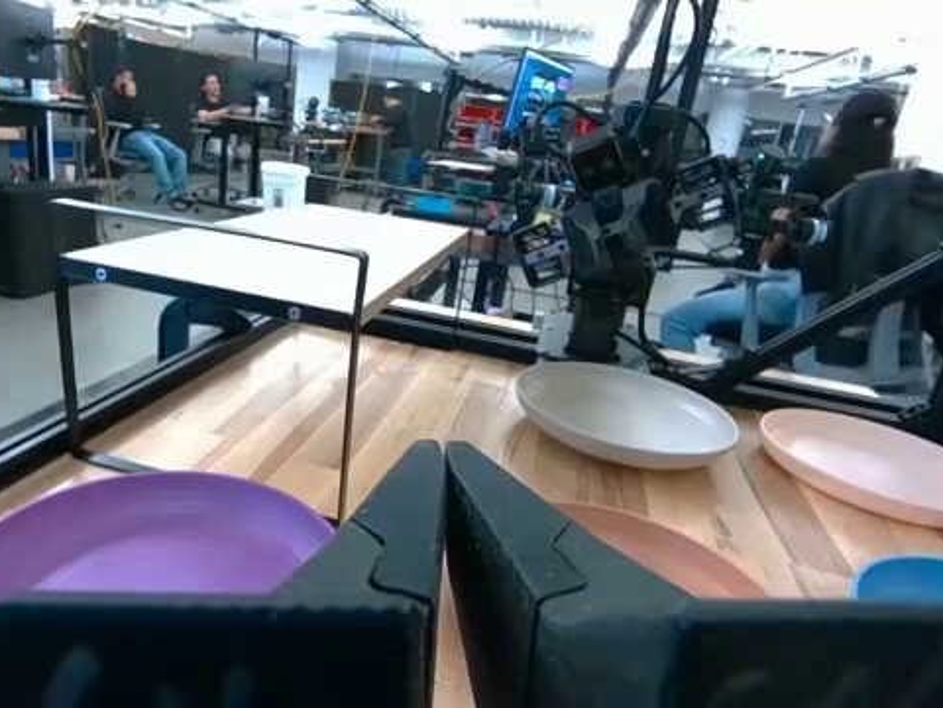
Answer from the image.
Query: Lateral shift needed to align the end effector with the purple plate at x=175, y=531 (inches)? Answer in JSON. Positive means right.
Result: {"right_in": -5.4}
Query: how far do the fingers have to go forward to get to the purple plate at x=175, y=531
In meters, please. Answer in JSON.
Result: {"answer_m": 0.220}
